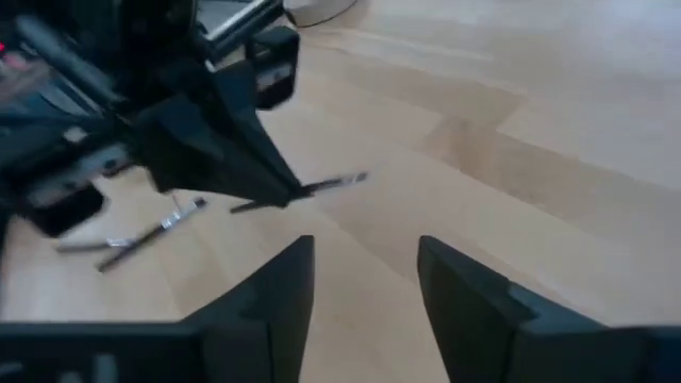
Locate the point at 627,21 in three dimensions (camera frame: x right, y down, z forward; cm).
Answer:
(25.1, -14.7, 29.4)

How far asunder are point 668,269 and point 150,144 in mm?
271

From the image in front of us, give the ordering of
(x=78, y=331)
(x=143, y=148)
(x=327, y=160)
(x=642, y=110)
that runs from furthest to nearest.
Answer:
(x=327, y=160), (x=642, y=110), (x=143, y=148), (x=78, y=331)

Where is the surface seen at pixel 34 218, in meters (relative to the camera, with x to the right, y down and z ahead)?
(-0.138, 0.012, 0.156)

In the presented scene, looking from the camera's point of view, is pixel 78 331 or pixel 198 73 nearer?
pixel 78 331

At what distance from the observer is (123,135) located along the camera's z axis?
0.561ft

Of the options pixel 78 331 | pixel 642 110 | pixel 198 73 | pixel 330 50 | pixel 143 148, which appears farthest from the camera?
pixel 330 50

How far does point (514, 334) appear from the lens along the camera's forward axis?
0.06 meters

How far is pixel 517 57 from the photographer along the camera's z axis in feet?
1.06

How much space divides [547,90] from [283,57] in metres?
0.22

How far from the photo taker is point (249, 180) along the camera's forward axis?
0.577ft

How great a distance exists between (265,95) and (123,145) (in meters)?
0.11

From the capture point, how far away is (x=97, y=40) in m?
0.17

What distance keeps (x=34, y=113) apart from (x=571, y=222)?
11.85 inches

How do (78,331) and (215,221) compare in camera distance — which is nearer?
(78,331)

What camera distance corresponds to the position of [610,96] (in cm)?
25.6

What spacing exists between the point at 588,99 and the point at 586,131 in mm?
34

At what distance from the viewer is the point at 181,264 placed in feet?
1.09

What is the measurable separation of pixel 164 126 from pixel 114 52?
1.87 inches

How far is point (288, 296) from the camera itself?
0.07 m

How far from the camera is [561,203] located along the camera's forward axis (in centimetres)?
22.1

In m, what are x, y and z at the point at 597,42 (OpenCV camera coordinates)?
(0.226, -0.130, 0.295)

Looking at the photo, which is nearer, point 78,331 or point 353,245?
point 78,331
